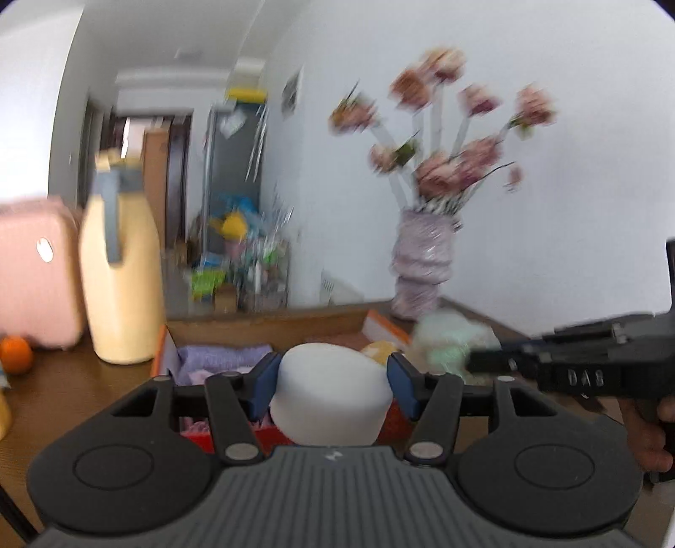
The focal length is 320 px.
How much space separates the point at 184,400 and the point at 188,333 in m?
0.36

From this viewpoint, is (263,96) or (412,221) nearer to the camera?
(412,221)

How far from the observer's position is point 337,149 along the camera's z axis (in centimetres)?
147.8

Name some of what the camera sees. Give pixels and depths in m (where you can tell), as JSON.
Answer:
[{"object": "white foam block", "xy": [331, 392], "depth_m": 0.126}, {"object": "yellow jug", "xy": [122, 274], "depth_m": 0.365}, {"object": "open box", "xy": [262, 327], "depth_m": 0.452}, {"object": "pink case", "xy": [36, 270]}]

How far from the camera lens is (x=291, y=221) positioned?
213.1 centimetres

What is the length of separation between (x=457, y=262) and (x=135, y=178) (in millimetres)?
793

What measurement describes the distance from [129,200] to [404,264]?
532 mm

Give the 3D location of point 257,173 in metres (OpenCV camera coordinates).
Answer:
(-0.757, -1.062, 2.865)

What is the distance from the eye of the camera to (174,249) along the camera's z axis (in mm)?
3766

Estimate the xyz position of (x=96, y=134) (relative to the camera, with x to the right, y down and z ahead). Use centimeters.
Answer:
(-286.4, -177.5, 264.9)

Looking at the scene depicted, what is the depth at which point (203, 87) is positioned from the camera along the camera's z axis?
11.732 feet

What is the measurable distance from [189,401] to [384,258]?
44.83 inches

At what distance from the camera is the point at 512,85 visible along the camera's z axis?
58.0 cm

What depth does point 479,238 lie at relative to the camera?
2.503 ft

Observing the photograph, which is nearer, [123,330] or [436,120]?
[123,330]

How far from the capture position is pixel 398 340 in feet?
1.45

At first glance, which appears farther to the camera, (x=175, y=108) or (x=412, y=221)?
(x=175, y=108)

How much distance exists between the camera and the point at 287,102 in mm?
2080
